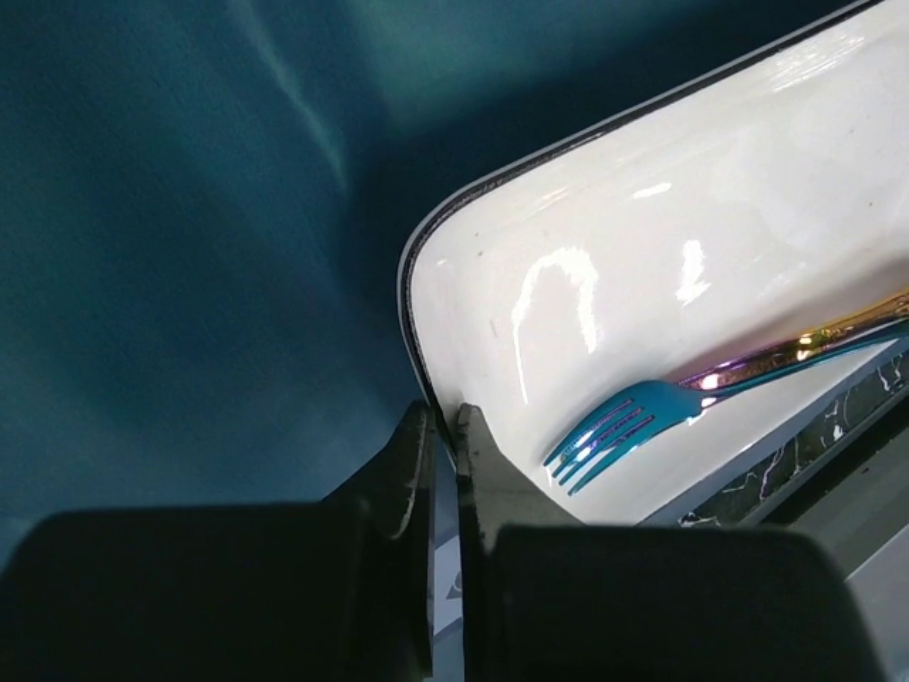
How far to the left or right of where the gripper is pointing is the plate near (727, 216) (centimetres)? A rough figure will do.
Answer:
10 centimetres right
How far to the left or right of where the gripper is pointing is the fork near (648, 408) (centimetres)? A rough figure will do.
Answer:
7 centimetres right
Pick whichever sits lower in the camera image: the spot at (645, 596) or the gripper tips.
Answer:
the spot at (645, 596)
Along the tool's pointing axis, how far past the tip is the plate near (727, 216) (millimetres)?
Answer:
approximately 77 millimetres
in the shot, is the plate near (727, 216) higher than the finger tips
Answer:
yes
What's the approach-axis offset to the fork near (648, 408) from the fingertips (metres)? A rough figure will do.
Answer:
approximately 0.03 metres
